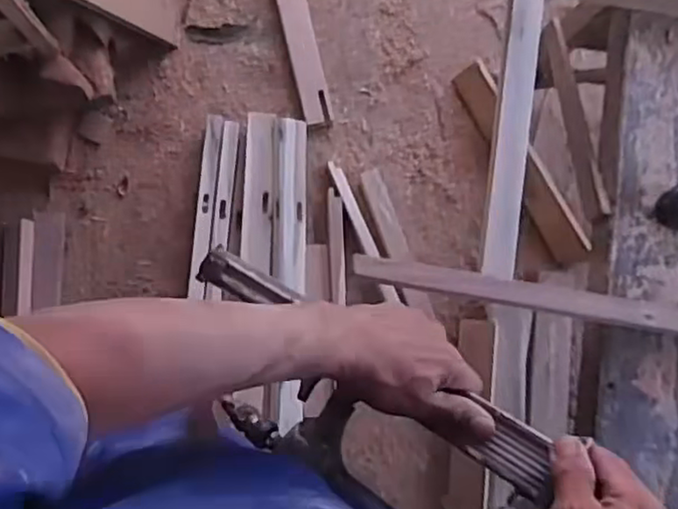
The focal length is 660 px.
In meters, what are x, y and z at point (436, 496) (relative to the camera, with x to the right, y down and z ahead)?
(0.184, 0.484, 1.377)

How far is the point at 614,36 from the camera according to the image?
109.0 cm

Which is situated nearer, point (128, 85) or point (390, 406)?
point (390, 406)

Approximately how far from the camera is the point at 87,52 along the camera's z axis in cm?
126.5

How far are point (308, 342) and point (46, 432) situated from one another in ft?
0.616

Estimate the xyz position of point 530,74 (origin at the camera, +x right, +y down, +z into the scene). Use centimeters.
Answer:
(25.2, -24.7, 95.5)

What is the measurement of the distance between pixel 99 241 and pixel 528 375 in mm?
945

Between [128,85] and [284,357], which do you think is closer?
[284,357]

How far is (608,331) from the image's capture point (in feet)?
3.208

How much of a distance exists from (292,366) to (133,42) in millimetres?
1209

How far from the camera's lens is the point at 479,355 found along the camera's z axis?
1438 millimetres

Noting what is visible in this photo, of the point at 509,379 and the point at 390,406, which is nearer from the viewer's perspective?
the point at 390,406

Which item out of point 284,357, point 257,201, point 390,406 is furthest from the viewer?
point 257,201

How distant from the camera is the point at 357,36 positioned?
1513mm

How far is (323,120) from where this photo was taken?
1463mm

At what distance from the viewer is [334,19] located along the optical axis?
151.3cm

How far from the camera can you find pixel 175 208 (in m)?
1.400

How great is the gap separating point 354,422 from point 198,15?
966mm

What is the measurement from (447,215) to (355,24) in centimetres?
47.8

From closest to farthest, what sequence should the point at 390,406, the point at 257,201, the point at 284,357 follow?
the point at 284,357 → the point at 390,406 → the point at 257,201

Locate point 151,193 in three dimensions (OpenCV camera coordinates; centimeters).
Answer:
(-41.4, -13.4, 140.2)

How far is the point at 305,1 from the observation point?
1.487 metres

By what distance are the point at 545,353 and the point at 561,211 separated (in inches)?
11.67
